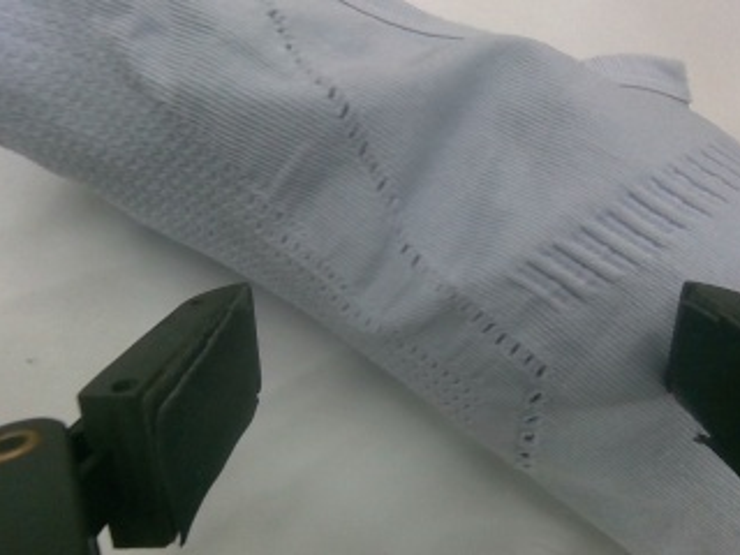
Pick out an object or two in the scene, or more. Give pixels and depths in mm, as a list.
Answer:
- garment [431,197]: 96 mm

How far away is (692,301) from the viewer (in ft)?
0.264

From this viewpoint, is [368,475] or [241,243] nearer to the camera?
[241,243]

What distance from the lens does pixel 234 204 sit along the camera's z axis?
109 millimetres

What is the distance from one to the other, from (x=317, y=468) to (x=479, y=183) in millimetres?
90

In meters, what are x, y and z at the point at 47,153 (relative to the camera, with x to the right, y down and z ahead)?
(-0.074, -0.028, 0.121)

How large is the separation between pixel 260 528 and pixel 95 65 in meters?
0.116

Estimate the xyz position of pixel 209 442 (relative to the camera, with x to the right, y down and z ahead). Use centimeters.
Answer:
(-2.4, 2.5, 7.7)

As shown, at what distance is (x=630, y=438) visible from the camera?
9.5 centimetres

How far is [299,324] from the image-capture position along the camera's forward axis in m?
0.154

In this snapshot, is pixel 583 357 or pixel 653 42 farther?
pixel 653 42

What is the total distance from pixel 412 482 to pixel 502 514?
29 millimetres

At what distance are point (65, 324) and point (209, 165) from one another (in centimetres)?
6.5

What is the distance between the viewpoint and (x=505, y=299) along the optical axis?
0.093 m

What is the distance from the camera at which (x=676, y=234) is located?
0.093 metres

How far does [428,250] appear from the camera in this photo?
10.7 centimetres

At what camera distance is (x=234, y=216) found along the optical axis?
0.101 metres

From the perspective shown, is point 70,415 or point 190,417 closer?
point 190,417
